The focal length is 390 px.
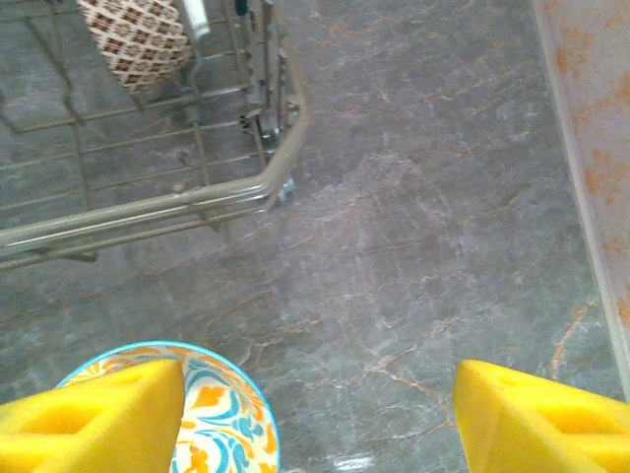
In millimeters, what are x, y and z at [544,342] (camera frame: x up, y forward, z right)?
(-95, 333, 197)

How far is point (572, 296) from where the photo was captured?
1.125ft

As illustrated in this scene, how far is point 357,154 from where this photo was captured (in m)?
0.341

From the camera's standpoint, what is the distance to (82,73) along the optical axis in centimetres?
32.5

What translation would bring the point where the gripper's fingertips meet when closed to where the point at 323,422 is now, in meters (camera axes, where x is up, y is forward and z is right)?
(-0.114, 0.209, 0.003)

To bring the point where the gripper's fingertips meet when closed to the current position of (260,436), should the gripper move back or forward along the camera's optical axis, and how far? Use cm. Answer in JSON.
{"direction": "forward", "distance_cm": 11.8}

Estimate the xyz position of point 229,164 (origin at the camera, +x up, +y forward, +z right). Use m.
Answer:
(0.059, 0.327, -0.076)

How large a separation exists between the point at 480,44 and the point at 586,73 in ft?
0.425

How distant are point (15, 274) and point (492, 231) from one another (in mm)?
395

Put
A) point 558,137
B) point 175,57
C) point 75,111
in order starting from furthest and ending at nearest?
point 558,137 → point 75,111 → point 175,57

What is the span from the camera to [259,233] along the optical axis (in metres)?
0.321

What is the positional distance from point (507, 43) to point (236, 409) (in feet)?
1.329

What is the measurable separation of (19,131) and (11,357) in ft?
0.586

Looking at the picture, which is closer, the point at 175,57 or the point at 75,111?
the point at 175,57

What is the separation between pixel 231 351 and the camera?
11.93 inches

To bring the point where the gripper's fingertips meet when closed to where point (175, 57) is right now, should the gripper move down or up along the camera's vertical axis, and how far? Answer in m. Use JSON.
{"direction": "up", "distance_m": 0.150}

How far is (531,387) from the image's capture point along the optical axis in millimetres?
75

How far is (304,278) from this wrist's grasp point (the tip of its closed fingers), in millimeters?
226

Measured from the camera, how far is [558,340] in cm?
33.5

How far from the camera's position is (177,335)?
0.300 m

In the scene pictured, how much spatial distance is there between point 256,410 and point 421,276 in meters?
0.181

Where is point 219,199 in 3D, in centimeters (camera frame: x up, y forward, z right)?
(1.5, 16.9, -4.4)

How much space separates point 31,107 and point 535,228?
0.449 meters

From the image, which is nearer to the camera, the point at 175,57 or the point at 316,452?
the point at 175,57

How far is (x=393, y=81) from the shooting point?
14.05 inches

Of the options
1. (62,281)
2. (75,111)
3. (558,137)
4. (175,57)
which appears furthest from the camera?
(558,137)

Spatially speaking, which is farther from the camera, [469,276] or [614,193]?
[614,193]
